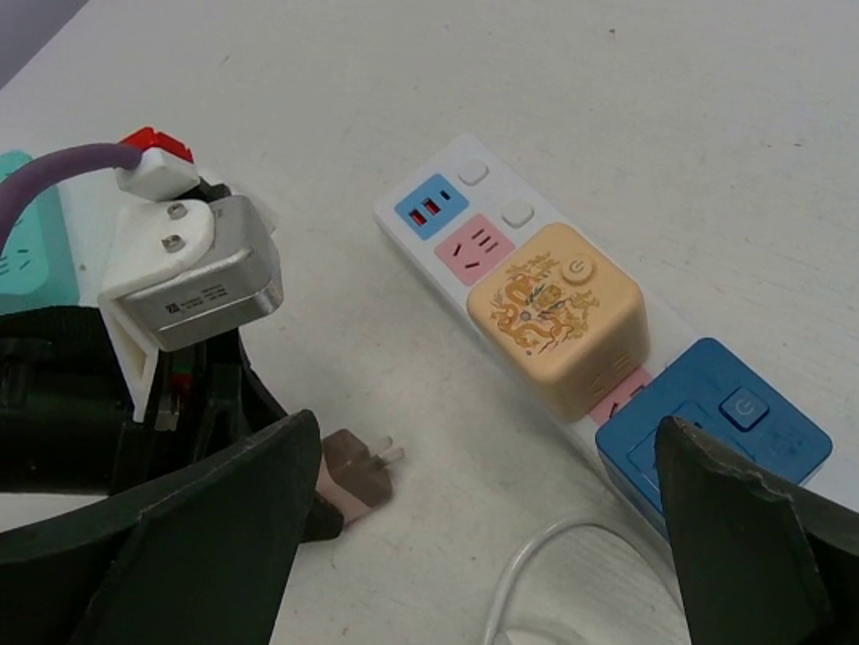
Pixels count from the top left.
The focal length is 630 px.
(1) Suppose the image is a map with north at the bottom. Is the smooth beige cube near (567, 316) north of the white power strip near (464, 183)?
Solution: yes
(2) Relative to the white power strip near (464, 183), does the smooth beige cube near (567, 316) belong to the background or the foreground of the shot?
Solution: the foreground
